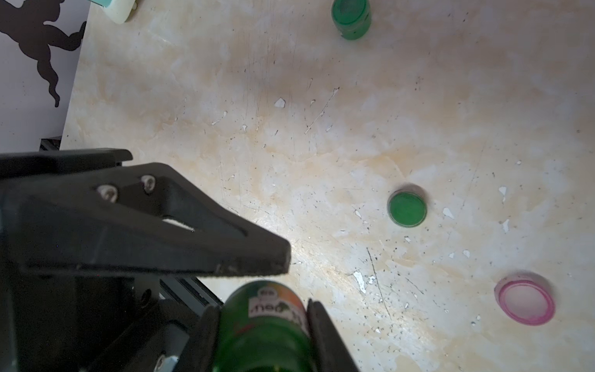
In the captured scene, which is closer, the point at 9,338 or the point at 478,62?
the point at 9,338

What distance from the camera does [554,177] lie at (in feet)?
0.78

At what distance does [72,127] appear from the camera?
460 millimetres

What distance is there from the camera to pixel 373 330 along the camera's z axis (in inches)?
11.55

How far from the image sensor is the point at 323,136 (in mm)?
295

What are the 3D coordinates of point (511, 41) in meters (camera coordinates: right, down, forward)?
(0.175, -0.113, 0.238)

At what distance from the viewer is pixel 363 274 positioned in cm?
29.3

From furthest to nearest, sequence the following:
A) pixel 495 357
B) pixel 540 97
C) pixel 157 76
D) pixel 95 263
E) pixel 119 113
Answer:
pixel 119 113, pixel 157 76, pixel 495 357, pixel 540 97, pixel 95 263

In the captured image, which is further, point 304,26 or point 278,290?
point 304,26

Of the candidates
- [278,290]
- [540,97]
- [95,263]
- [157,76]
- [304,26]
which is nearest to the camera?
[95,263]

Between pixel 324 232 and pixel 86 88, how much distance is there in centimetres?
50.3

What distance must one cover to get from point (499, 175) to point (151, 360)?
0.28 m

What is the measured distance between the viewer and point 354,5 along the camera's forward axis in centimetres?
24.2

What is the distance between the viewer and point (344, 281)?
300mm

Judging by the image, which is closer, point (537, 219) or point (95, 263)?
point (95, 263)

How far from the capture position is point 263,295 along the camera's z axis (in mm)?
86

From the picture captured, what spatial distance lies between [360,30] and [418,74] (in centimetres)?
6.8

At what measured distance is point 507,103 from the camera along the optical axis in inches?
9.56

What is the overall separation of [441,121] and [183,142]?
0.32m

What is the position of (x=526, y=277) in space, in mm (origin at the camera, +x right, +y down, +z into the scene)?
(185, 69, 249)

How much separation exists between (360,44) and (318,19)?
5.6 centimetres

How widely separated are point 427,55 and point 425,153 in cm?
8.5

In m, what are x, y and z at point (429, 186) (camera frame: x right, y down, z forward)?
(0.121, -0.001, 0.267)
